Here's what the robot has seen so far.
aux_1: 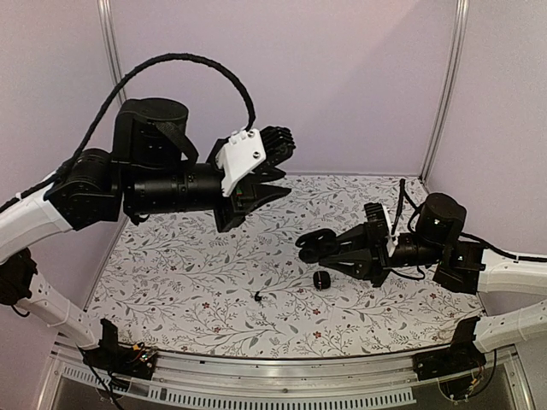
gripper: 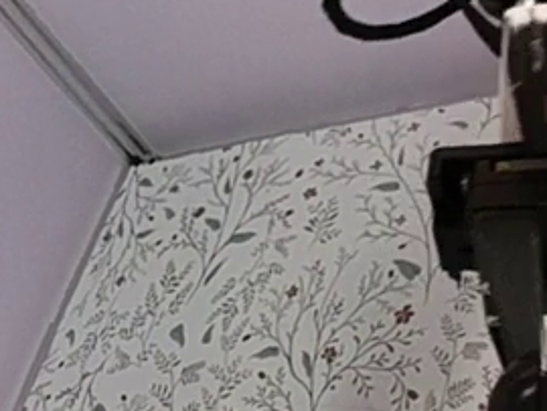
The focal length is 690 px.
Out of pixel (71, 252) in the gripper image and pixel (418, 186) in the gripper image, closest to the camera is pixel (418, 186) in the gripper image.
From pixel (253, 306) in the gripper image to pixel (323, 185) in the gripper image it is 15.9cm.
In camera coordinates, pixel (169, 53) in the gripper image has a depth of 86.0cm.
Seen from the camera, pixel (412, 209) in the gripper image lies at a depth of 67.1cm.
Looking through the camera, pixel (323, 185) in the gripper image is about 75.6cm away.
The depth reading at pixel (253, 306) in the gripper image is 68.7cm.
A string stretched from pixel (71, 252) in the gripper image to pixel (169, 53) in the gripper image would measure 29.3cm.
